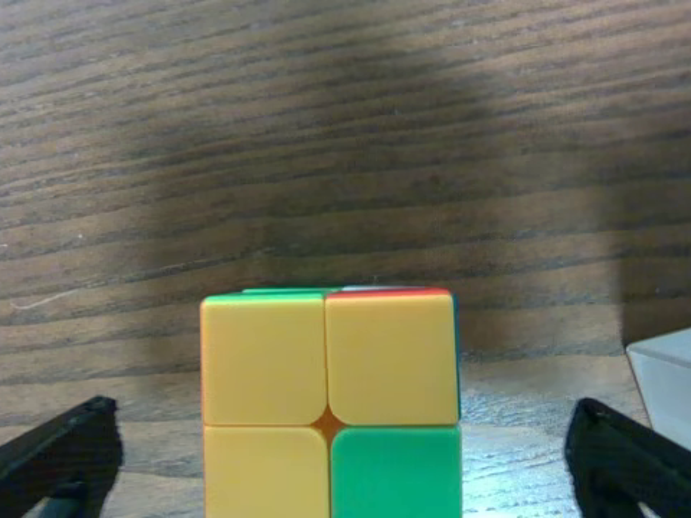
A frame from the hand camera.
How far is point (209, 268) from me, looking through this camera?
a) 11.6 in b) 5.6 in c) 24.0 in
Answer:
b
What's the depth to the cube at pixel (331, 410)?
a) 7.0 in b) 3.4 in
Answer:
b
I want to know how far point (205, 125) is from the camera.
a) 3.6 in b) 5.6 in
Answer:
b
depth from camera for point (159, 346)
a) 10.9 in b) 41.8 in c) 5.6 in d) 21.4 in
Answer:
c
